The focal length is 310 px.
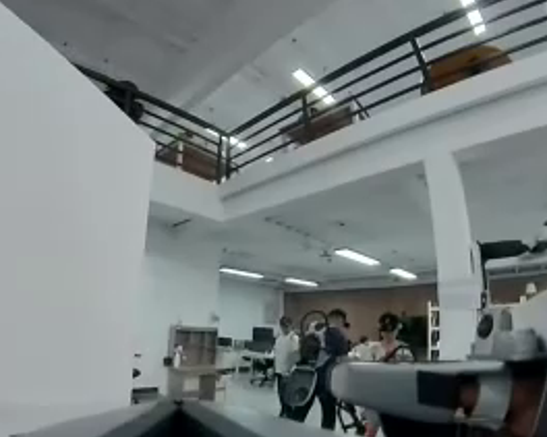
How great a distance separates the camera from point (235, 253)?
213.05 inches

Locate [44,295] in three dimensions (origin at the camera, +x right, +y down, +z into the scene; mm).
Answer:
(-842, 279, 933)

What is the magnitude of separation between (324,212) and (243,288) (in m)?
2.285

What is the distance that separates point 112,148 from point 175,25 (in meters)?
4.803

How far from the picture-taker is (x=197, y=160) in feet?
12.569

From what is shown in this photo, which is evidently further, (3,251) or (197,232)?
(197,232)

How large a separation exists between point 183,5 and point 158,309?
4.897 m

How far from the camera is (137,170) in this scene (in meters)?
1.389

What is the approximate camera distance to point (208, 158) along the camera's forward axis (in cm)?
398.1

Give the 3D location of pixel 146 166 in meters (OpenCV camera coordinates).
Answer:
(-0.606, -0.266, 1.434)

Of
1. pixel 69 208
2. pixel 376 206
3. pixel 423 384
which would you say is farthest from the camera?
pixel 376 206

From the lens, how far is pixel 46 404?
82.8 cm

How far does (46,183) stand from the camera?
3.389 feet

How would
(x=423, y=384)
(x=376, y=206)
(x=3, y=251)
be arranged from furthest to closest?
(x=376, y=206), (x=3, y=251), (x=423, y=384)

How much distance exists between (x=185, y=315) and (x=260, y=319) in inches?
68.40

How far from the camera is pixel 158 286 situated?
13.549 feet

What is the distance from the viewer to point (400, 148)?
8.393 feet

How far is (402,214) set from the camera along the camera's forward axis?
165.28 inches

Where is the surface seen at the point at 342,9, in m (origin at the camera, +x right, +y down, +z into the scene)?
(1.326, -3.531, 5.084)

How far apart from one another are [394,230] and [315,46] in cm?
365.8

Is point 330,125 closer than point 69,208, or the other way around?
point 69,208

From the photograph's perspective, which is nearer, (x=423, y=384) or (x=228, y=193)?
(x=423, y=384)

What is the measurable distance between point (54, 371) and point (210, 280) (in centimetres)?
399.2
